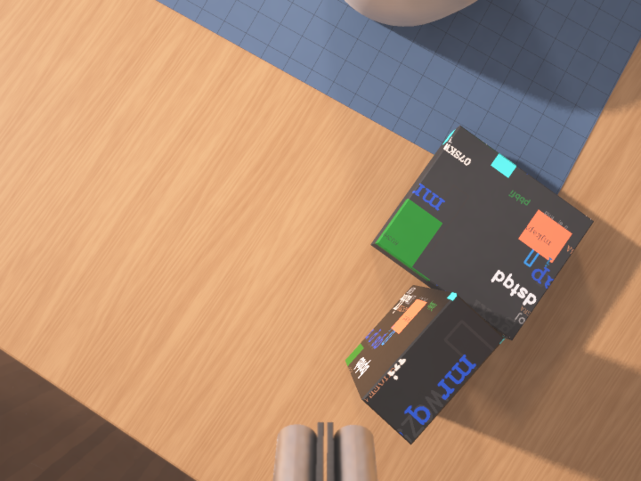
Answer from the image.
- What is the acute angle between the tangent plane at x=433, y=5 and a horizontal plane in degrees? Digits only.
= 81
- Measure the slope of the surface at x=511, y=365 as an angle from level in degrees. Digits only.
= 0
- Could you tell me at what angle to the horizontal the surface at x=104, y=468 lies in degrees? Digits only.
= 90
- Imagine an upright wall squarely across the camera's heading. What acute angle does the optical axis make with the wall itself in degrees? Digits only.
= 3
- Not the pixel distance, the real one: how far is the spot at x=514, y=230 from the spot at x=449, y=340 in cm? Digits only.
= 10
